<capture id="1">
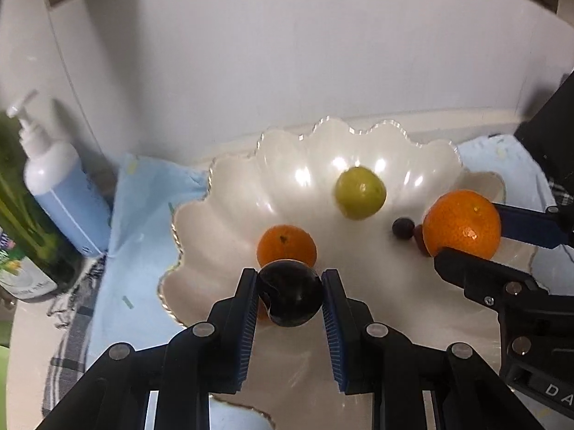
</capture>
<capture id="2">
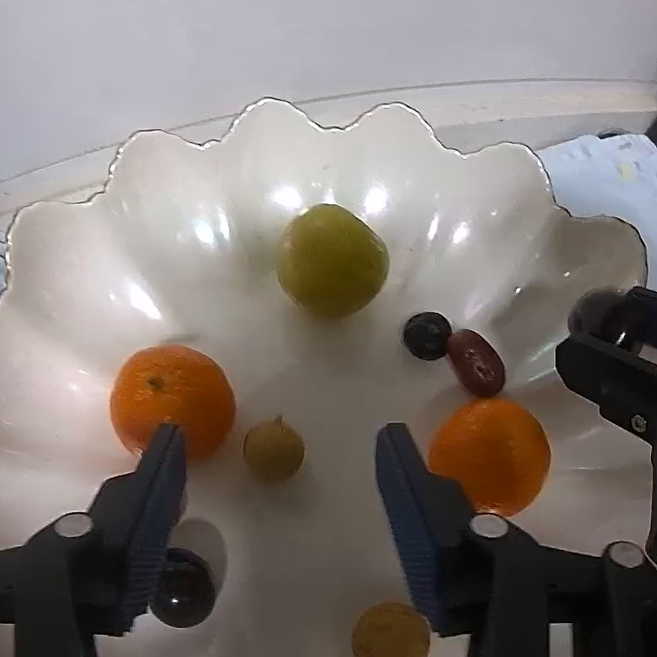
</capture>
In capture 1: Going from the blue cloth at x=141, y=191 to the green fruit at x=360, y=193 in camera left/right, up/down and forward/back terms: 21 cm right, 0 cm down and 2 cm back.
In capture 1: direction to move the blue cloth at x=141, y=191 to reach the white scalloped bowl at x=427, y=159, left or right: right
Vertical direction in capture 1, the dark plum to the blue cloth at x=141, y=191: up.
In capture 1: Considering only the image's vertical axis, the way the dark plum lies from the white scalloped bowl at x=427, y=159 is down.
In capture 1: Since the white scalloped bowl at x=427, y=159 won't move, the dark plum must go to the right in the image to meet it.
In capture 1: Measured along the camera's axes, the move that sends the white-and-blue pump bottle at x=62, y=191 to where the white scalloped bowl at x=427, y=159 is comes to 33 cm right, 3 cm up and 7 cm forward.
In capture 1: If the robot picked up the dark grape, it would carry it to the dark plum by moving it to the left in the frame.
